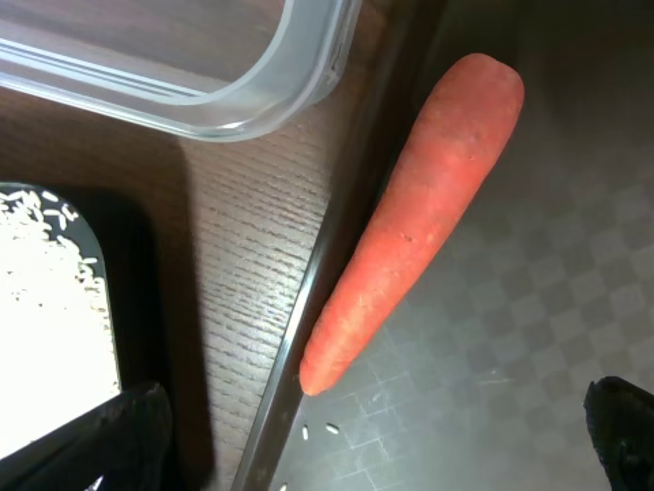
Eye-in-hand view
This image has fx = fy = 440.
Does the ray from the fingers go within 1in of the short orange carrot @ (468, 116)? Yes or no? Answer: no
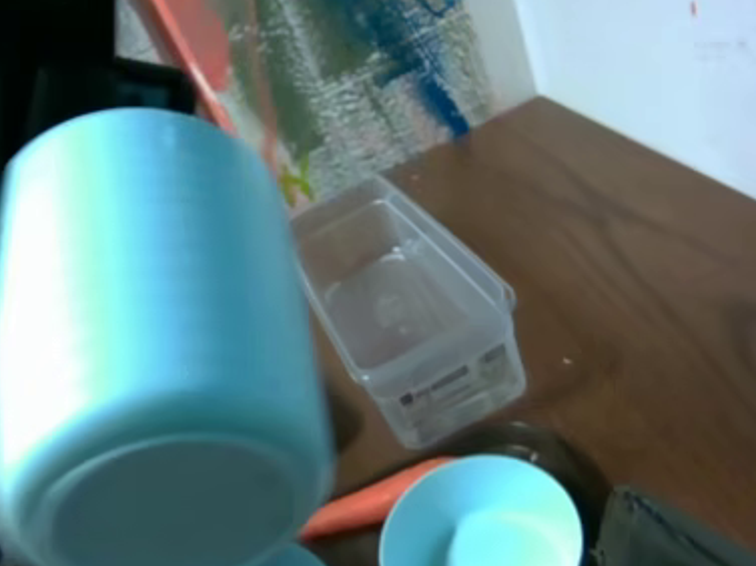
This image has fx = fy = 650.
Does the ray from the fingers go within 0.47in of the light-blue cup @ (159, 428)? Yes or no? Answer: no
